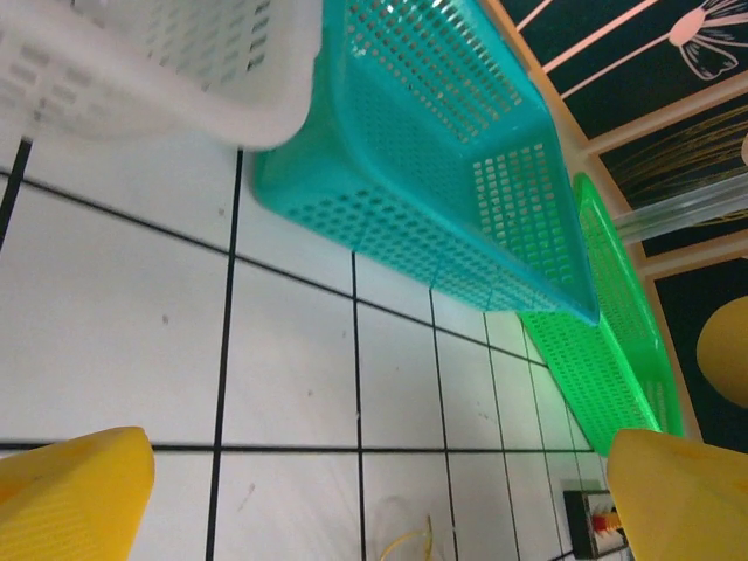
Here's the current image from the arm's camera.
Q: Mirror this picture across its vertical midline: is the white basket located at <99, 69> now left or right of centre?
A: Right.
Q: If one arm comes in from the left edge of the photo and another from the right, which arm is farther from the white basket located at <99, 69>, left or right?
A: Right.
